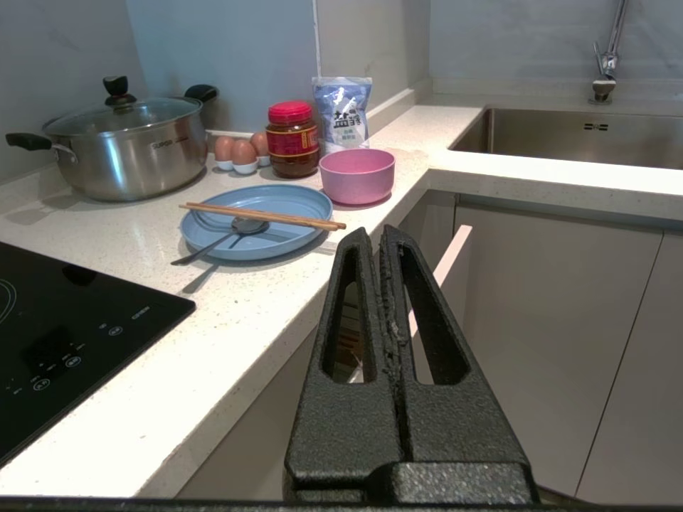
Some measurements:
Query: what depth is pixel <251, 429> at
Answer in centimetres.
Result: 47.9 cm
